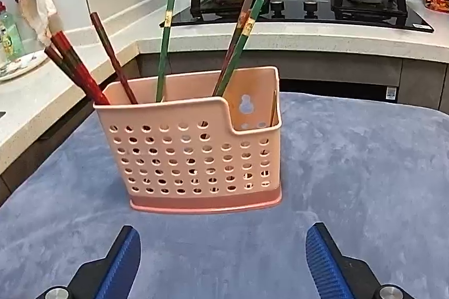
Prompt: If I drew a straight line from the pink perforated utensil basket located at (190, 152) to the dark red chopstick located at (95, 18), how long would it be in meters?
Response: 0.179

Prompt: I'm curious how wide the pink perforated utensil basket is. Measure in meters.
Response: 0.179

